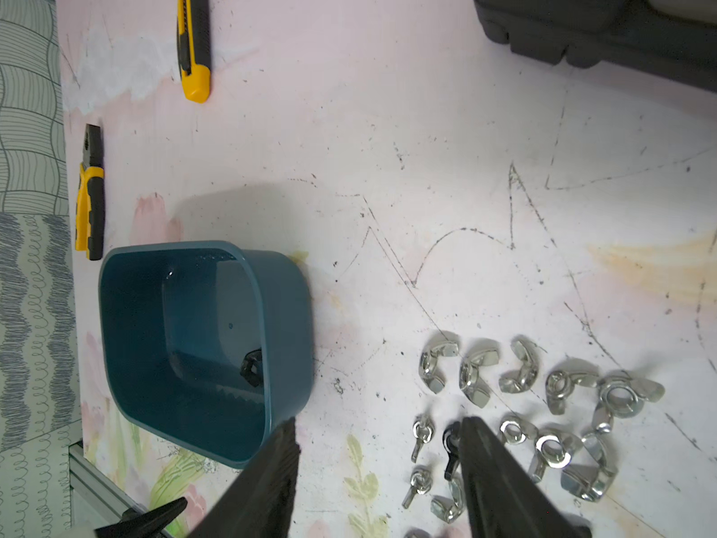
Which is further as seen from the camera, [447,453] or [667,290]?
[447,453]

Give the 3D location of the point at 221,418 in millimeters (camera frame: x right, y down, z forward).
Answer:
(-133, 136, 306)

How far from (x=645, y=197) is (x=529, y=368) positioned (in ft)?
0.355

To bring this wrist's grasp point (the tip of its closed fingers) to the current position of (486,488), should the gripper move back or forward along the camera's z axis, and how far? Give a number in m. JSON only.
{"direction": "back", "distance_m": 0.021}

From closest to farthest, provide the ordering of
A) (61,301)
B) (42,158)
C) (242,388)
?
(242,388), (42,158), (61,301)

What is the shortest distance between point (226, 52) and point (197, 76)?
3.6 centimetres

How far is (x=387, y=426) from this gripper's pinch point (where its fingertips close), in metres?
0.166

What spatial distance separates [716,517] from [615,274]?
0.126 metres

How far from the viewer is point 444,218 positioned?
0.682ft

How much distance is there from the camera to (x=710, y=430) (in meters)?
0.146

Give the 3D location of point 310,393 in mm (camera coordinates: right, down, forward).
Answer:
(-42, 106, 280)

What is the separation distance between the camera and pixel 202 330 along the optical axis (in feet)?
1.176

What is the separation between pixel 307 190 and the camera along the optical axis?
0.267 metres

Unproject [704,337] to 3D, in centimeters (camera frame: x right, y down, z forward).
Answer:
(17.8, 3.3, 14.5)

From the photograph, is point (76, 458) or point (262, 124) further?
point (76, 458)

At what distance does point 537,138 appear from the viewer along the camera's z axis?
0.575 ft

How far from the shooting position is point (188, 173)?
0.353 meters

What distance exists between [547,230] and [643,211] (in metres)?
0.046

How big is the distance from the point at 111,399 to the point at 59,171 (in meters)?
0.370

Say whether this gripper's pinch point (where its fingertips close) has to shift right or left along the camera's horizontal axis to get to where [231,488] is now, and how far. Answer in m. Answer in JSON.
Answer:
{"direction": "left", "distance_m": 0.035}

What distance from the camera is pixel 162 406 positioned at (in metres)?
0.339

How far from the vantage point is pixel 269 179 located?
0.948ft

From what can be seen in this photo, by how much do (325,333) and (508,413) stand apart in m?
0.153

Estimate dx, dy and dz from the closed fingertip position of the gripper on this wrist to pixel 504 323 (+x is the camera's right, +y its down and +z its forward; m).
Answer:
(0.090, -0.016, 0.098)

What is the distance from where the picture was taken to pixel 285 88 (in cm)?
27.1

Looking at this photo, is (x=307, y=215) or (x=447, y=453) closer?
(x=447, y=453)

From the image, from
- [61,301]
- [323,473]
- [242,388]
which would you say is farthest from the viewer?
[61,301]
